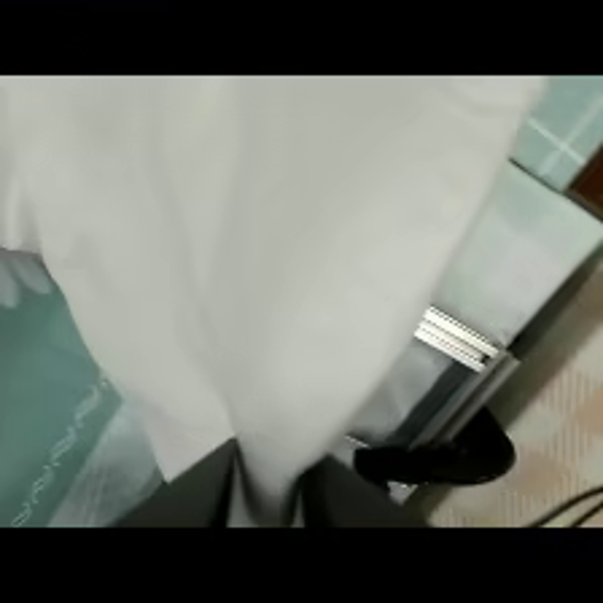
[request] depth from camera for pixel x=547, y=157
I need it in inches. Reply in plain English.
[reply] From the viewpoint of this photo, pixel x=547, y=157 is 16.2 in away.
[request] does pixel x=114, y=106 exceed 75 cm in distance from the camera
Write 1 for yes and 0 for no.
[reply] 0
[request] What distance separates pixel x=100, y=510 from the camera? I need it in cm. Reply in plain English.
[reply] From the viewpoint of this photo, pixel x=100, y=510 is 49.4 cm away.
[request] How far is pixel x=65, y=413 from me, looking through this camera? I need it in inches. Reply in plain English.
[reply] Relative to the camera, pixel x=65, y=413 sits at a depth of 18.0 in.
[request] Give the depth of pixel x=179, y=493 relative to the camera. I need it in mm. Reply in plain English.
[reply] Pixel x=179, y=493 appears at a camera distance of 148 mm.
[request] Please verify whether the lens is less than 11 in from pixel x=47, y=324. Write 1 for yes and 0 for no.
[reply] 0
